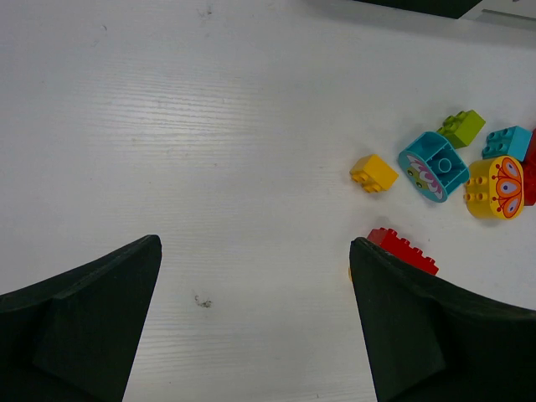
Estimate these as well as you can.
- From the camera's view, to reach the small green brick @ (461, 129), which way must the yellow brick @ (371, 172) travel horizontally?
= right
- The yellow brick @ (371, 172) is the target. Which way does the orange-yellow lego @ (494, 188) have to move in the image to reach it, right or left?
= left
